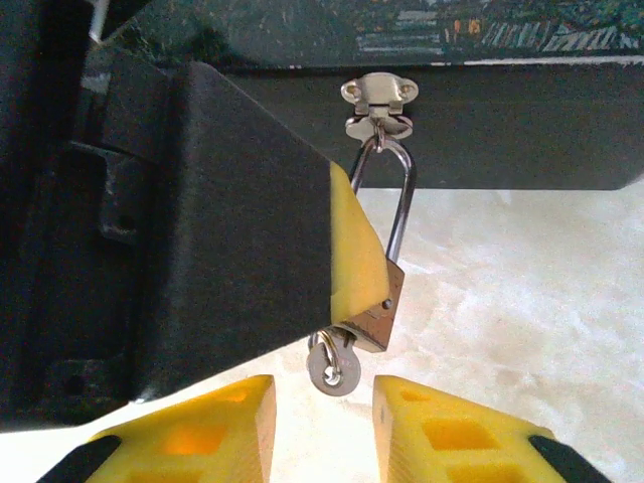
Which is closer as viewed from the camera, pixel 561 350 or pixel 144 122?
pixel 144 122

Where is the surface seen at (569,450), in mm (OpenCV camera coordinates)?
(38, 32, 60)

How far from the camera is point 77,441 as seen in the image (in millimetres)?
173

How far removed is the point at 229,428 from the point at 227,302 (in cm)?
2.3

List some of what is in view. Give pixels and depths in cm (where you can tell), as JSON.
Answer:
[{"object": "key", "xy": [333, 368], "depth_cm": 10.4}, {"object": "padlock", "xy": [380, 307]}]

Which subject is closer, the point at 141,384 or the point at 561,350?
the point at 141,384

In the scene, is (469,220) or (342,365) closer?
(342,365)

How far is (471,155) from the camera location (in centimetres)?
15.7

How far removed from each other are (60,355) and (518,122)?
0.465 ft

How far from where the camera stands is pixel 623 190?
181mm

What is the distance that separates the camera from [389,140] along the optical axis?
5.47 inches

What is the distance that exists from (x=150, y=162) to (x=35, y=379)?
0.036m

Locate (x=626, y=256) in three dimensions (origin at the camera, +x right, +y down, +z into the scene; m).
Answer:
(0.134, 0.005, 0.172)

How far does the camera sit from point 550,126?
0.440ft

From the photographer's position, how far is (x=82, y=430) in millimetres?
175

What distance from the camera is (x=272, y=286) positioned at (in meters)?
0.070

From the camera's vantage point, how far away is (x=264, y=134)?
0.245ft

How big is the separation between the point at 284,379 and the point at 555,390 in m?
0.113
